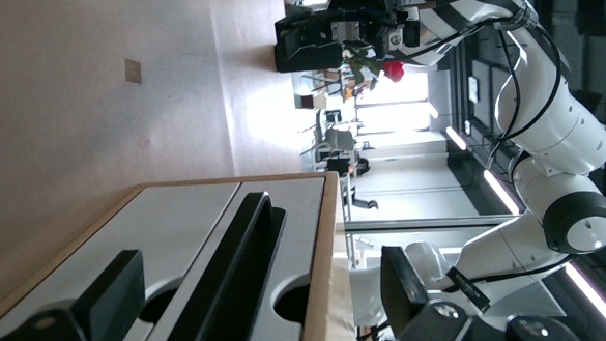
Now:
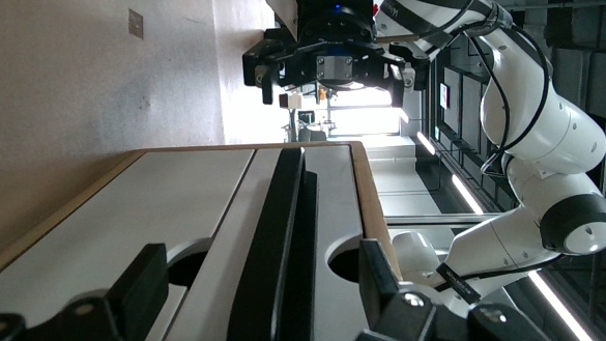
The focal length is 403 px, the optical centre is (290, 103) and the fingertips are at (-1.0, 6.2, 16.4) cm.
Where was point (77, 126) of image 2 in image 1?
[76, 172]
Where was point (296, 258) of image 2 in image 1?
[243, 298]
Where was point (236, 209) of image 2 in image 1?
[209, 247]
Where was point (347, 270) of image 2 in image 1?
[291, 307]
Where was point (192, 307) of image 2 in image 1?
out of view
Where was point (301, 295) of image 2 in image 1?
[239, 335]
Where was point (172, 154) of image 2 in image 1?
[167, 190]
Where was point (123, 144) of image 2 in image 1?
[125, 182]
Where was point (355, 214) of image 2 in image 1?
[309, 252]
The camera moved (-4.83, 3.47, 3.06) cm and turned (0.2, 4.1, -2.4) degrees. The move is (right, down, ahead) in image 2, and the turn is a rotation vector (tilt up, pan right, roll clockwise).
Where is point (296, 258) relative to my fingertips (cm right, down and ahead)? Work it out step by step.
Same point in image 1: (243, 298)
Lens distortion: small
Corrected for the turn = (243, 298) rotated by (-0.2, -4.1, 2.4) degrees = (205, 299)
Parallax in x = 205 − 296 = -91 px
Pixels from centre = 205 − 290 = -85 px
Depth = (focal length × move right − pixels from centre × move ahead) ÷ parallax = (403 × (-4.83) − (-85) × 3.06) ÷ (-91) = (-1946.49 − (-260.1)) ÷ (-91) = -1686.39 ÷ (-91) = 18.5 cm
Right of the camera = (x − centre x) × depth ÷ focal length = (296 − 290) × 18.5 ÷ 403 = 0.3 cm
Down from the camera = (y − centre y) × depth ÷ focal length = (258 − 103) × 18.5 ÷ 403 = 7.1 cm
From the fingertips = (right, down, depth) − fingertips = (0.3, 7.1, 18.5) − (-1.0, 6.2, 16.4) = (1.3, 0.9, 2.1) cm
Would the fingertips close on that exact spot? no
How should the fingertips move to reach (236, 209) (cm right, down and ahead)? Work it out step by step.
Same point in image 1: (209, 247)
Lens distortion: small
Corrected for the turn = (209, 247) rotated by (-0.2, -4.1, 2.4) degrees = (172, 247)
Parallax in x = 172 − 236 = -64 px
Pixels from centre = 172 − 290 = -118 px
Depth = (focal length × move right − pixels from centre × move ahead) ÷ parallax = (403 × (-4.83) − (-118) × 3.06) ÷ (-64) = (-1946.49 − (-361.08)) ÷ (-64) = -1585.41 ÷ (-64) = 24.8 cm
Right of the camera = (x − centre x) × depth ÷ focal length = (236 − 290) × 24.8 ÷ 403 = -3.3 cm
Down from the camera = (y − centre y) × depth ÷ focal length = (209 − 103) × 24.8 ÷ 403 = 6.5 cm
From the fingertips = (right, down, depth) − fingertips = (-3.3, 6.5, 24.8) − (-1.0, 6.2, 16.4) = (-2.3, 0.3, 8.4) cm
Would the fingertips close on that exact spot? no
